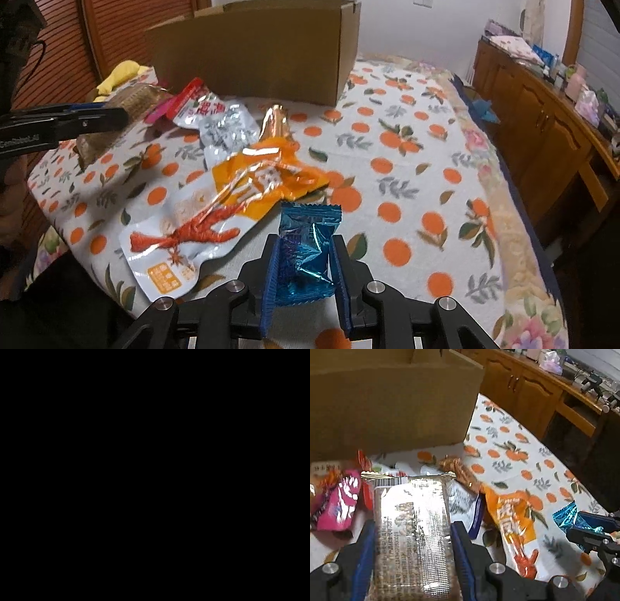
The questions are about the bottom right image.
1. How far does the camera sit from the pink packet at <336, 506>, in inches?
6.6 in
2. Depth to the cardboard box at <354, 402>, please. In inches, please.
7.7 in
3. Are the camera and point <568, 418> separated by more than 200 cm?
no
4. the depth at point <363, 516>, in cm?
19.9 cm
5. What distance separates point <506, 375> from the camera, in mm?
1503 mm
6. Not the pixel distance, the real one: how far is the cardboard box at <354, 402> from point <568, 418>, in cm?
130.0 cm
